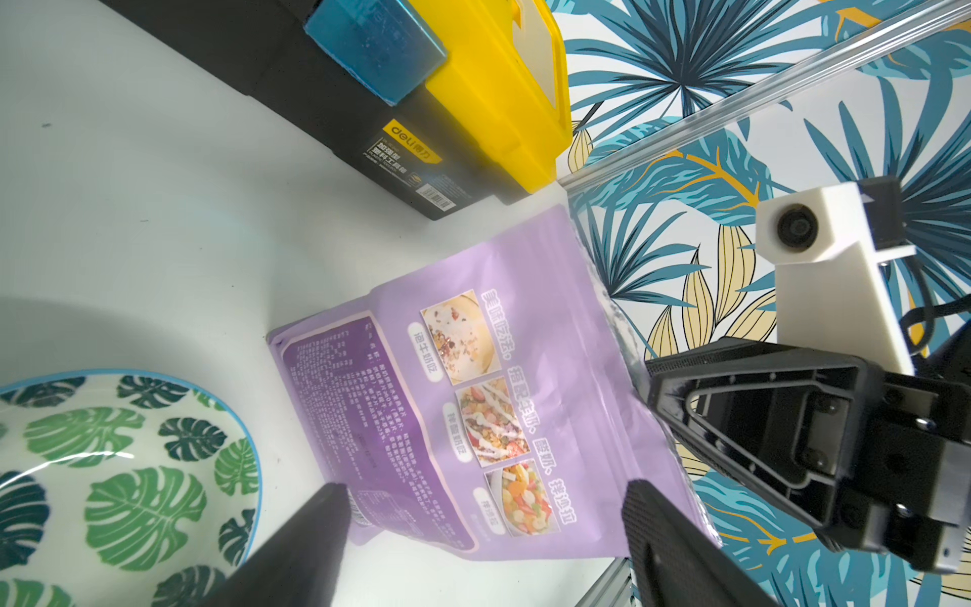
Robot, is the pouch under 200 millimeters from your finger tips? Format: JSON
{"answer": true}

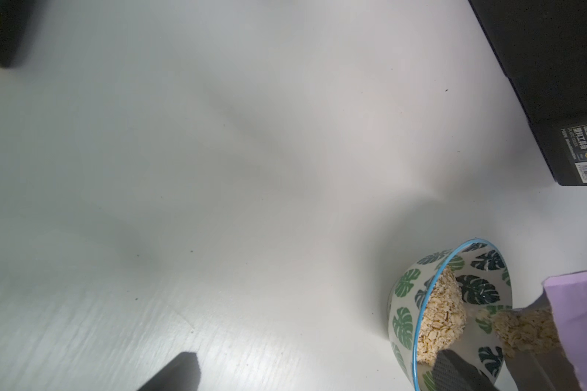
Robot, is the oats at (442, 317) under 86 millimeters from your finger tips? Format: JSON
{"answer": false}

